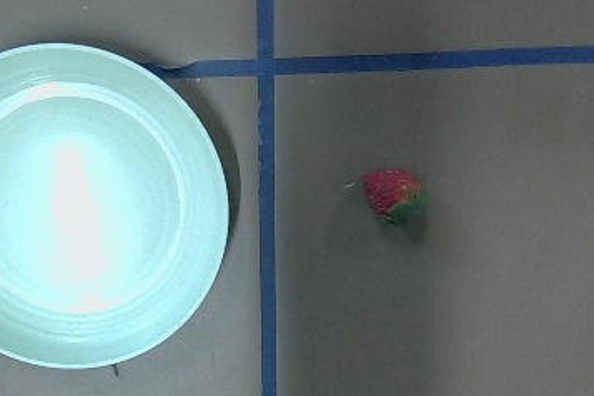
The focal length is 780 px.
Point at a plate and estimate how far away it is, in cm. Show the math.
Pixel: (62, 192)
Opposite edges: (64, 44), (64, 366)
Size in the image = 366 - 44 = 322 px
Actual size ~ 19.6 cm
Depth = focal length * actual size / size in the image = 780 * 19.6 / 322 = 47.5 cm
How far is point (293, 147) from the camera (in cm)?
47.1
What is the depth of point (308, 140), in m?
0.470
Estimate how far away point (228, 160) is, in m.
0.475
